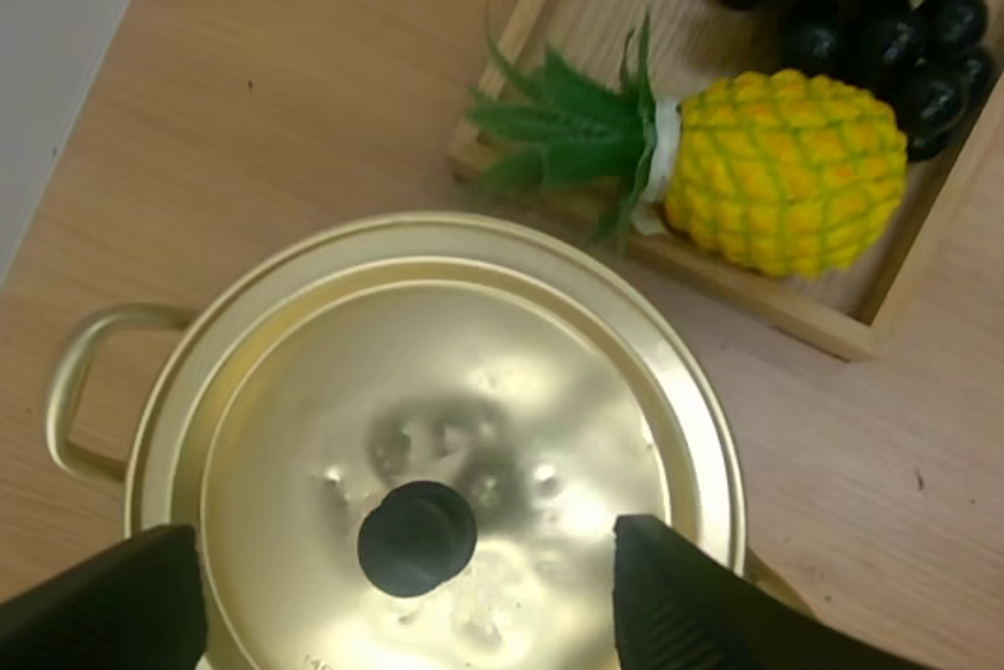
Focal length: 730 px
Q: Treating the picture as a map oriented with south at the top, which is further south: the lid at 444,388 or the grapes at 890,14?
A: the grapes
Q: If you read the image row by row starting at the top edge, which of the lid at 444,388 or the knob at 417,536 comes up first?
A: the lid
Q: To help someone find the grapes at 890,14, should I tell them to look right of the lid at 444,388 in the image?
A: yes
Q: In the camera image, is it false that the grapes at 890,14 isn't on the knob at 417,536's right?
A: yes
